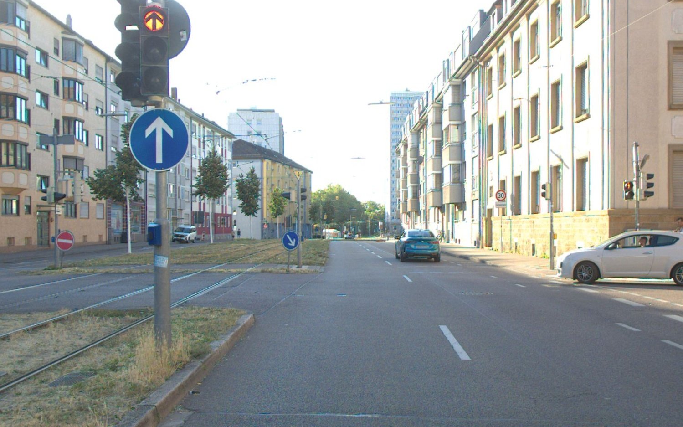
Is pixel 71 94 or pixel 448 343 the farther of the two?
pixel 71 94

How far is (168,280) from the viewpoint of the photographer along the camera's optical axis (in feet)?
67.5

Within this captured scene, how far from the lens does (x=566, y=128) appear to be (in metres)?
29.8

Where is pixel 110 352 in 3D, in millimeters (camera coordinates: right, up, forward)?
(-2661, -1531, 8495)

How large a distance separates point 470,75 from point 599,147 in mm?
24638

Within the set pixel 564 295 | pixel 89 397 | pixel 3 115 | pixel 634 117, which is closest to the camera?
pixel 89 397

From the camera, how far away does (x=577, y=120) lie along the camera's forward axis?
28.3 meters

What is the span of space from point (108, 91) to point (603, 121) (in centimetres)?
4998

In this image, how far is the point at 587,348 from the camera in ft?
30.8

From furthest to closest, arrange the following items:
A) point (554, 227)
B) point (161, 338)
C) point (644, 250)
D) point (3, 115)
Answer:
point (3, 115)
point (554, 227)
point (644, 250)
point (161, 338)

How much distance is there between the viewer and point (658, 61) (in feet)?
82.1

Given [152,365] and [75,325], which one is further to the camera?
[75,325]

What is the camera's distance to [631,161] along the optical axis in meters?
25.0

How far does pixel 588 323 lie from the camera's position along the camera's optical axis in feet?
38.8

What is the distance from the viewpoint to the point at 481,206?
46.2 metres

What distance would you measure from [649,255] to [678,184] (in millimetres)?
6651

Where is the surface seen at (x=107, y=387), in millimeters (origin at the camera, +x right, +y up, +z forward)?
(-2054, -1457, 6476)

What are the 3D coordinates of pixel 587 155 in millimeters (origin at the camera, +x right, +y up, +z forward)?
(9210, 2072, 27347)

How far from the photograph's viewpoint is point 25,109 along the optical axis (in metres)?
47.0

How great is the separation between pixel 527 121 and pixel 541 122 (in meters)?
2.50

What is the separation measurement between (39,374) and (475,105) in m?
43.4

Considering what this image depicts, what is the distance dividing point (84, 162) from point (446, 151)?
28.6 m

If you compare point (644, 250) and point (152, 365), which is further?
point (644, 250)
